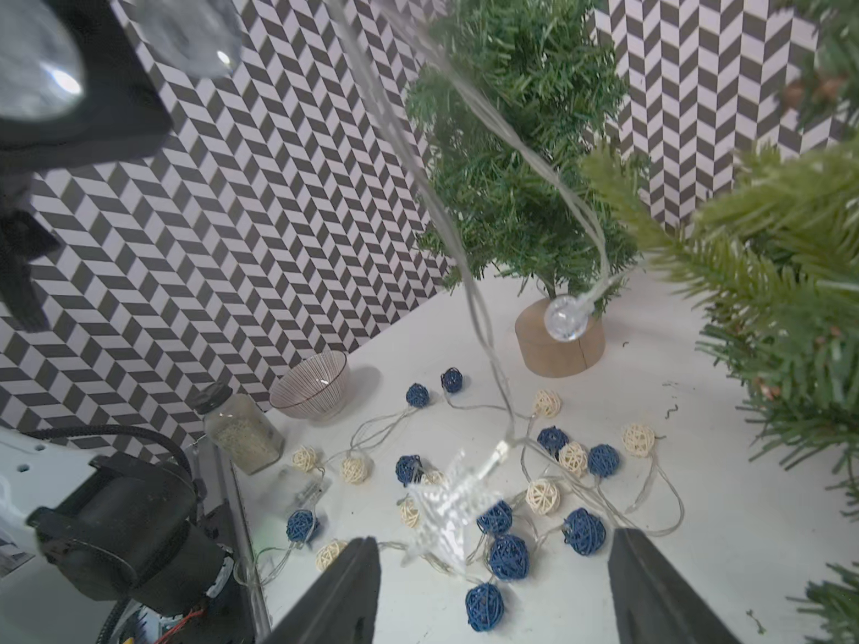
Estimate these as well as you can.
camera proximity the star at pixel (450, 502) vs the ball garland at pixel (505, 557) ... the ball garland
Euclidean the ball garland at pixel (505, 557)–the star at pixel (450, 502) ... 79 millimeters
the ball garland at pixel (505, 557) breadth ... 33 millimeters
